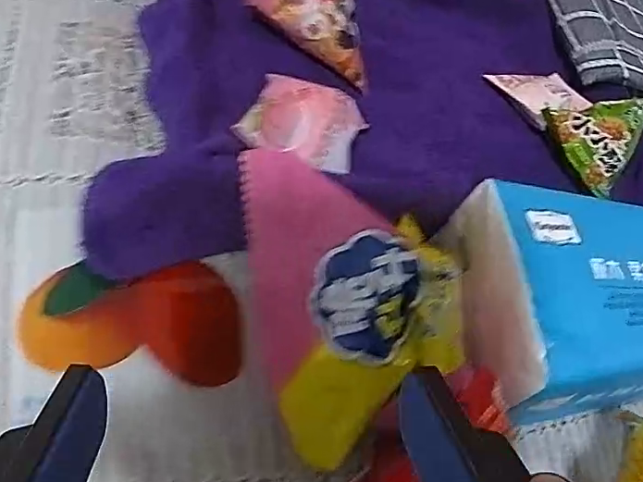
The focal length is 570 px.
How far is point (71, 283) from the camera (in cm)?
20.0
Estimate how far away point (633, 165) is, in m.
0.331
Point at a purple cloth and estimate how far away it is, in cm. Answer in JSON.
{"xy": [445, 132], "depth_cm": 29.9}
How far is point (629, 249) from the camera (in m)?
0.211
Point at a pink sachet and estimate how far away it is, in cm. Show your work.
Position in the image: (306, 119)
Opposite edges: (252, 104), (354, 137)
Span in pixels = √((354 − 252)² + (137 − 104)²) = 107 px
True span ≈ 4.6 cm
Distance = focal length × true span ÷ span in pixels = 570 × 4.6 ÷ 107 = 24.5 cm
